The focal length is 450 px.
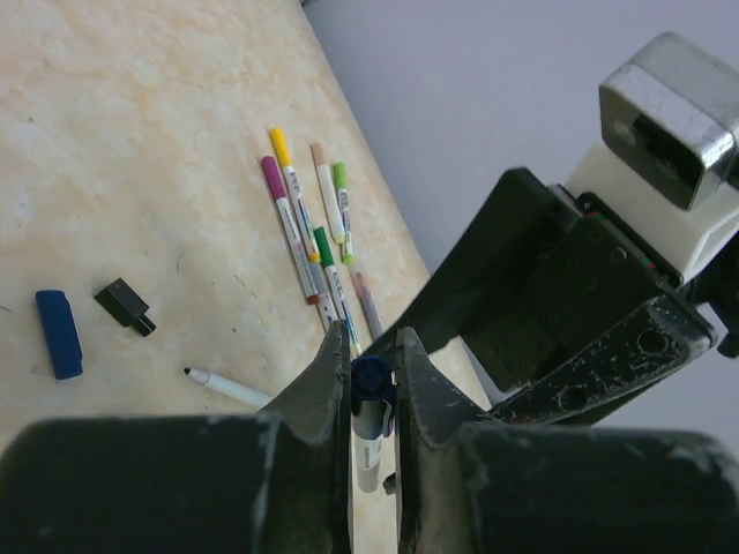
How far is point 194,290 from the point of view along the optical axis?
0.970 ft

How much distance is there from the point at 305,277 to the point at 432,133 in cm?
38.7

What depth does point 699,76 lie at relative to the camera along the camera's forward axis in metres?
0.126

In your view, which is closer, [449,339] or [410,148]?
[449,339]

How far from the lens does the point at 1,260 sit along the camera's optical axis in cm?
20.7

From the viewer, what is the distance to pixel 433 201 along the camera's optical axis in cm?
70.2

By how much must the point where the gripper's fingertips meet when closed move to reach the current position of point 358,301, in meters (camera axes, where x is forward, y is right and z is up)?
(0.320, -0.018, -0.006)

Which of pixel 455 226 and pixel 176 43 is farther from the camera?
pixel 455 226

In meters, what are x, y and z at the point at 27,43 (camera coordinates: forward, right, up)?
(0.260, -0.203, 0.136)

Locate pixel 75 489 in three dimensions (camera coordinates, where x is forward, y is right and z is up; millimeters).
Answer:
(31, -21, -15)

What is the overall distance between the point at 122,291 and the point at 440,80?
1.841ft

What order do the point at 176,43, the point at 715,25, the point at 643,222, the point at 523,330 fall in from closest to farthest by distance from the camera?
the point at 643,222
the point at 523,330
the point at 176,43
the point at 715,25

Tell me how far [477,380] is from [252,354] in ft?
1.462

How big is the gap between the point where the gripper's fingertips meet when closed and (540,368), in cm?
8.9

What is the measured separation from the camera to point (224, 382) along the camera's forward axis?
0.914 feet

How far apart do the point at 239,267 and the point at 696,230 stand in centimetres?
28.3

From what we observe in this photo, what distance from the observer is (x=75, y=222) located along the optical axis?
244 millimetres

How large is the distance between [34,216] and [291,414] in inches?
8.87

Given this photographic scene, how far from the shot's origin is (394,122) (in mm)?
696

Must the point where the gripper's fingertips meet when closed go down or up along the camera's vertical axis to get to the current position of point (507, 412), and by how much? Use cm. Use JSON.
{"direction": "down", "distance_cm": 3.1}

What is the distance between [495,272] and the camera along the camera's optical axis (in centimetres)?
19.2

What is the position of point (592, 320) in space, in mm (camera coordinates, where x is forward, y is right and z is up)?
(170, 83, -16)

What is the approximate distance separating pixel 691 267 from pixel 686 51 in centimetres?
7.2

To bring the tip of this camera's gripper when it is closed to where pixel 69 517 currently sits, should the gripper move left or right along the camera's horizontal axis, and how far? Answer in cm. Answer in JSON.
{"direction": "left", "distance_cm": 2.2}

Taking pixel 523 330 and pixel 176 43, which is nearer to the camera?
pixel 523 330

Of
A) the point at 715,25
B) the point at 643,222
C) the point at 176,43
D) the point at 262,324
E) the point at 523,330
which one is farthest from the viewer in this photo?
the point at 715,25

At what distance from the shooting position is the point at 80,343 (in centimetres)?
22.2
